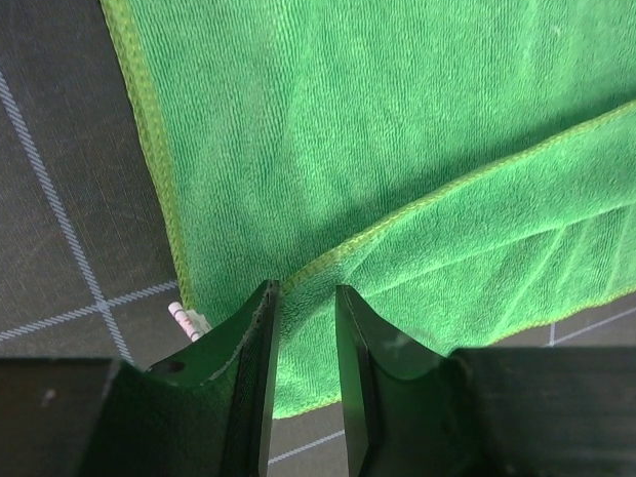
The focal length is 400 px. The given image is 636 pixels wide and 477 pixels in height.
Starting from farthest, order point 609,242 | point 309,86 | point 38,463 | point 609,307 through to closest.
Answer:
point 609,307 → point 609,242 → point 309,86 → point 38,463

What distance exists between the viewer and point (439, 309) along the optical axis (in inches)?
7.68

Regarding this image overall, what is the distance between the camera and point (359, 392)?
0.252ft

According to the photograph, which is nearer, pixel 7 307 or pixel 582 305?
pixel 7 307

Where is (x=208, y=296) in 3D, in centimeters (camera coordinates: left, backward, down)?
(4.2, -15.6, 2.3)

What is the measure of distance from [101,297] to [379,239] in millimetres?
108

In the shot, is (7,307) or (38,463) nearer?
(38,463)

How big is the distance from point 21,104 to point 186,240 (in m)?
0.06

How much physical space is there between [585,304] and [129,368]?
0.26 m

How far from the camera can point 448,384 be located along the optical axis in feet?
0.13

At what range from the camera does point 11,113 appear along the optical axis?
0.12 metres

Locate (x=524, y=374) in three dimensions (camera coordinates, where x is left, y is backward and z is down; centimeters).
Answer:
(-1.7, -3.3, 1.1)

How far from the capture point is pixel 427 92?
15.8 centimetres

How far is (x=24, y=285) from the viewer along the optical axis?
0.14m

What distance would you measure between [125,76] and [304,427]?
6.72 inches

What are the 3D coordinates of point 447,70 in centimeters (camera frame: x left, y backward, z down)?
(-5.1, -15.7, -6.6)

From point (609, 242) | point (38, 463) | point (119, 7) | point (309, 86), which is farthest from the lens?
point (609, 242)

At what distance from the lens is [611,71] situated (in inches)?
7.19

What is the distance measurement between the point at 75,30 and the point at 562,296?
0.808 ft

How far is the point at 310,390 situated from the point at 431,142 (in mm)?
122

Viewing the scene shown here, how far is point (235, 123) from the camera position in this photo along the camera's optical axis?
0.14 m

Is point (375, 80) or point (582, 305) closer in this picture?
point (375, 80)

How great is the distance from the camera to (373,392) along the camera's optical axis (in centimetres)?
6.1
